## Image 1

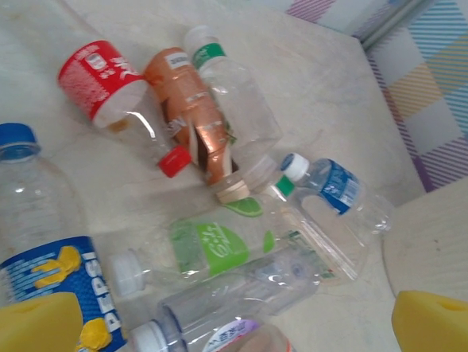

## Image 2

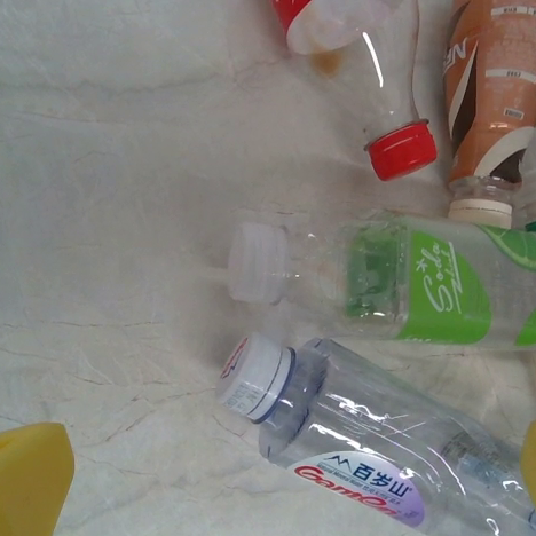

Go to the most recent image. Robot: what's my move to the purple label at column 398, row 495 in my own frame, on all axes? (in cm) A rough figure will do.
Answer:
right 4 cm, then down 8 cm, then forward 5 cm
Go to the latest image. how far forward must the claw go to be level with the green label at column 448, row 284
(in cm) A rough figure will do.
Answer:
9 cm
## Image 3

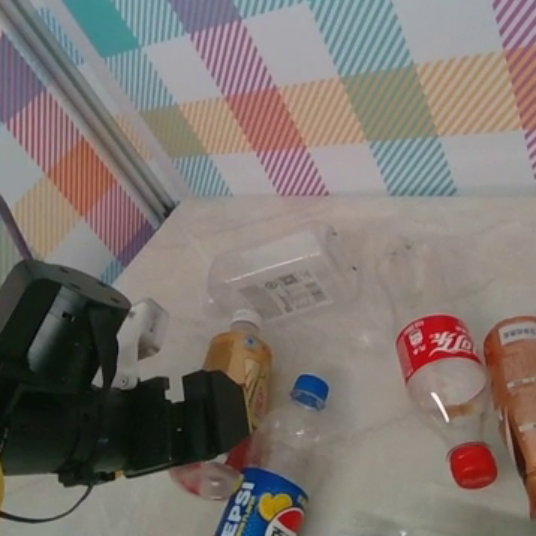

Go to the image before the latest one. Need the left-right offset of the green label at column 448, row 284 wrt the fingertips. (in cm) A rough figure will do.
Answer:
right 6 cm
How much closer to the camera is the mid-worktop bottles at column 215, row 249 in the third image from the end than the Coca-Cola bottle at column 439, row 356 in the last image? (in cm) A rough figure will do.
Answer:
19 cm
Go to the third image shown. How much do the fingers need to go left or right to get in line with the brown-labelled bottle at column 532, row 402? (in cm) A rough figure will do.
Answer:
right 17 cm
